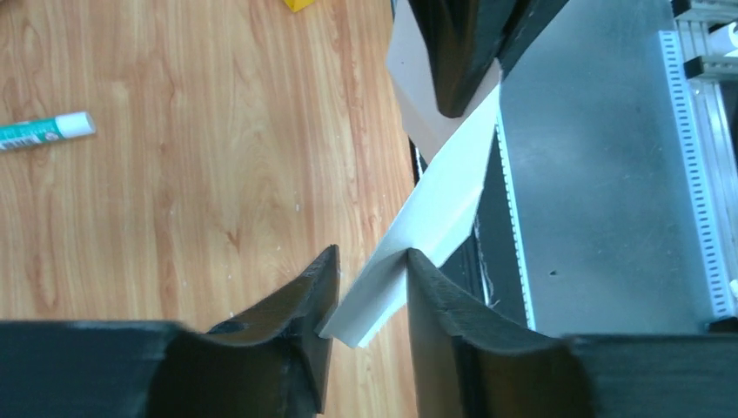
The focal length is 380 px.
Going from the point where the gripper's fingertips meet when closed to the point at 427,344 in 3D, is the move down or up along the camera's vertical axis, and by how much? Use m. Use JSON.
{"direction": "down", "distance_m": 0.018}

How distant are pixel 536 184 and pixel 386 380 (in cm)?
31.0

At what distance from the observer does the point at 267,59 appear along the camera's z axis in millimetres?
404

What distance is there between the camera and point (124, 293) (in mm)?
340

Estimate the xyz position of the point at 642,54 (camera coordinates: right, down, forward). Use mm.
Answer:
(423, -251, 590)

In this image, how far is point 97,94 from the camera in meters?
0.350

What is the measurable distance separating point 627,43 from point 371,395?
63.5 cm

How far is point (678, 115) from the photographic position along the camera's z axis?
0.600 meters

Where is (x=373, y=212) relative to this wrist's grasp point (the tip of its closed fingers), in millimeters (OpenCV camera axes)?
(-1, -17, 273)

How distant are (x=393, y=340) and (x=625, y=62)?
54.7 cm

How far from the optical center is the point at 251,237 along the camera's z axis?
0.379 metres

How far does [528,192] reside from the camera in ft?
1.605

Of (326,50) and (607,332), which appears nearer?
(326,50)

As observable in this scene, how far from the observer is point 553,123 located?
516mm

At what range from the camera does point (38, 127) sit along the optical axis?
31.7 cm

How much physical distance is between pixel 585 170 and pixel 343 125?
0.348 m

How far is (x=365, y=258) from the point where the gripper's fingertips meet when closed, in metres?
0.267

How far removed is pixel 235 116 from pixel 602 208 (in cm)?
49.5

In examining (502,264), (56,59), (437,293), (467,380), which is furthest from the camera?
(502,264)

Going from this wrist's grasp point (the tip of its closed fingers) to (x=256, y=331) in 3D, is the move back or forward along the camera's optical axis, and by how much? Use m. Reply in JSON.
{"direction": "back", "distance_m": 0.078}

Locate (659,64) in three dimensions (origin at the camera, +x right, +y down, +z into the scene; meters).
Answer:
(0.457, -0.238, 0.599)

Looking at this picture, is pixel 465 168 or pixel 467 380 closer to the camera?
pixel 467 380

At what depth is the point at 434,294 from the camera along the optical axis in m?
0.097

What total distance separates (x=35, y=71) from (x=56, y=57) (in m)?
0.021

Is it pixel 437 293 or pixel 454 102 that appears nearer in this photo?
pixel 437 293

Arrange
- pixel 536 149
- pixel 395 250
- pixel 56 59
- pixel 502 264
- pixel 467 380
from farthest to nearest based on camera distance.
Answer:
pixel 536 149
pixel 502 264
pixel 56 59
pixel 395 250
pixel 467 380

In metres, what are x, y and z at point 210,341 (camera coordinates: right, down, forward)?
(-0.018, 0.014, 0.040)
